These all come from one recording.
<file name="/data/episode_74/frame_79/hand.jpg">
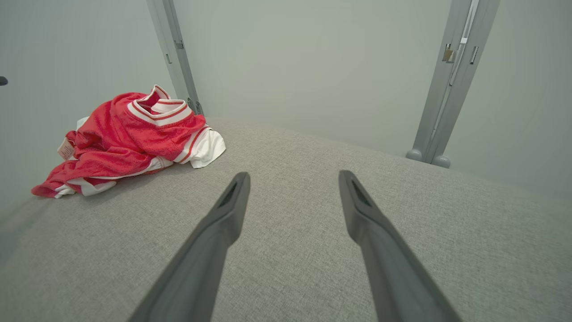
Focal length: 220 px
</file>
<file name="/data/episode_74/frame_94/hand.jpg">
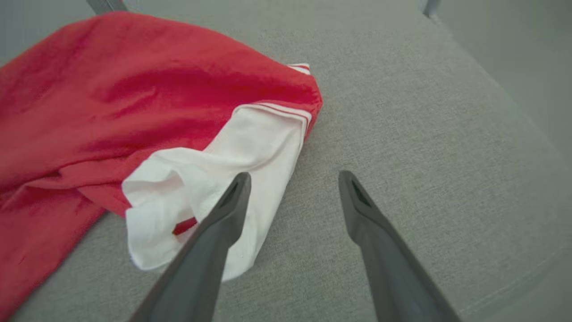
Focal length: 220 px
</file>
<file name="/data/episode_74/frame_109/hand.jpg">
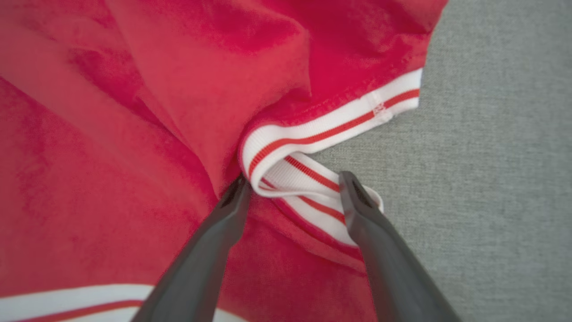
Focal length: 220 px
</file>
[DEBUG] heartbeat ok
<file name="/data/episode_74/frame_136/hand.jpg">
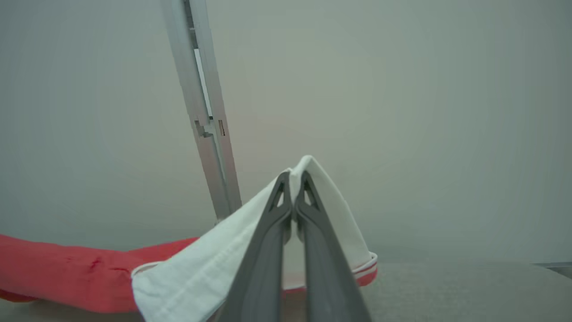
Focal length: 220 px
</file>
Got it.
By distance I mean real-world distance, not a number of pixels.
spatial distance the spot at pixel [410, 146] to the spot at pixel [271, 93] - 30.8 cm
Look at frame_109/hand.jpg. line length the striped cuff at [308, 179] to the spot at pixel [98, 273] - 10.9 cm
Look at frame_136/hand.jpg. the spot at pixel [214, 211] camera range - 56.1 cm
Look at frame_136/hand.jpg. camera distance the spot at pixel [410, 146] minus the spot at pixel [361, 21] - 7.4 cm
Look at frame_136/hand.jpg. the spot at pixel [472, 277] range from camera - 27.7 cm
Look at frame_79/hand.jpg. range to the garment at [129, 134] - 31.8 cm
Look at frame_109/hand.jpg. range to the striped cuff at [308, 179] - 10.0 cm
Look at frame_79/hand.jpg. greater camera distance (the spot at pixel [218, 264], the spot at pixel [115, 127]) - the spot at pixel [115, 127]
